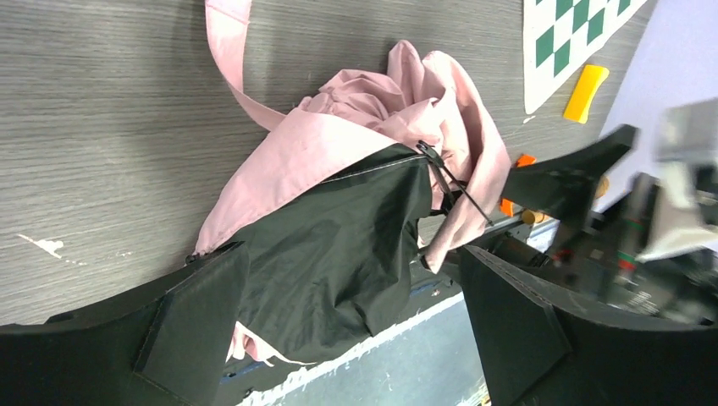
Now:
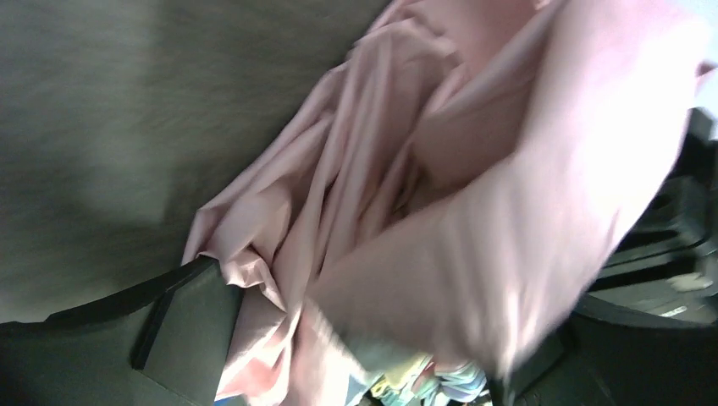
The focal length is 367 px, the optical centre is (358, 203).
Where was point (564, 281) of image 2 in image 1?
moved
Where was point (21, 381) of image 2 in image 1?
on the gripper
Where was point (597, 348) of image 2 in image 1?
on the gripper
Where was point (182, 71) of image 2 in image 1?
[185, 176]
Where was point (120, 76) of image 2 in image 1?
[162, 184]
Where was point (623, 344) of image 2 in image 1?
on the gripper
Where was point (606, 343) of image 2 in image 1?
on the gripper
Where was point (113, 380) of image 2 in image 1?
on the gripper
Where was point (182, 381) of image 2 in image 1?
on the gripper
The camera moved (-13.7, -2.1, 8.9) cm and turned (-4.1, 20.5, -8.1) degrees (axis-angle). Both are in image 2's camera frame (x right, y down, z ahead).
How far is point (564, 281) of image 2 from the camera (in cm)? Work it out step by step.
Match in image 1: it moved, so can't triangulate
Estimated depth ≈ 7.8 cm
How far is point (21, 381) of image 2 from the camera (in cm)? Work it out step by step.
Match in image 1: it moves with the camera, so can't triangulate
Estimated depth ≈ 5.3 cm
